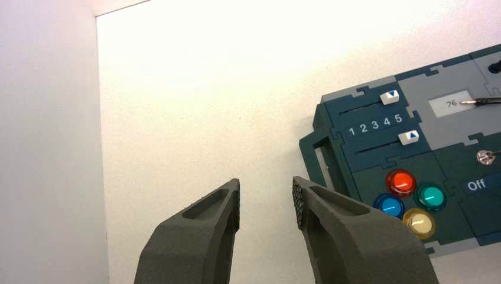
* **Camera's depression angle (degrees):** 70
